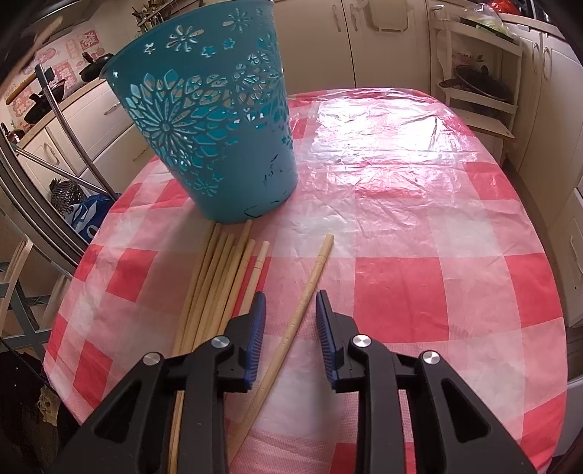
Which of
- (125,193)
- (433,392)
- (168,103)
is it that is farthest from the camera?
(125,193)

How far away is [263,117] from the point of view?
0.13 meters

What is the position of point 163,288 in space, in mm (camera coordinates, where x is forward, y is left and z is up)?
(160, 103, -41)

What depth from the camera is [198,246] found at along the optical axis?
18.1 centimetres

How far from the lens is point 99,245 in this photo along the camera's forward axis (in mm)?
222

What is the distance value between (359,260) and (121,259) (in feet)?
0.76

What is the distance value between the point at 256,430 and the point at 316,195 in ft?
0.57

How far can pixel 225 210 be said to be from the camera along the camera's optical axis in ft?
0.58

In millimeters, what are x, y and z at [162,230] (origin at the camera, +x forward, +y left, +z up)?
(206, 130, 7)

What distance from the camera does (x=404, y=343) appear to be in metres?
0.10

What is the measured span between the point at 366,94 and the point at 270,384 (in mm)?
388

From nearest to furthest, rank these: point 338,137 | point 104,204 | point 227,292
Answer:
point 227,292 → point 338,137 → point 104,204

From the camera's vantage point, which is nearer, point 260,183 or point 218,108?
point 218,108

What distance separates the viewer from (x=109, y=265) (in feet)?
0.63

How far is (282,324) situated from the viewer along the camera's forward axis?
0.13 meters

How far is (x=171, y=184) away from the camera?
0.26 m

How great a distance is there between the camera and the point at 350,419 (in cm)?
8.3

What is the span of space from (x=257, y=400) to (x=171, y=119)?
0.16 metres

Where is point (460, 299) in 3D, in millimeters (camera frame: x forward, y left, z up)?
(105, -101, -37)

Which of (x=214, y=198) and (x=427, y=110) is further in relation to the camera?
(x=427, y=110)

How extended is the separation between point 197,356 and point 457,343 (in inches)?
5.04

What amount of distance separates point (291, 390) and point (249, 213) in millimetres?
132

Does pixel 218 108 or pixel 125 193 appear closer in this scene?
pixel 218 108
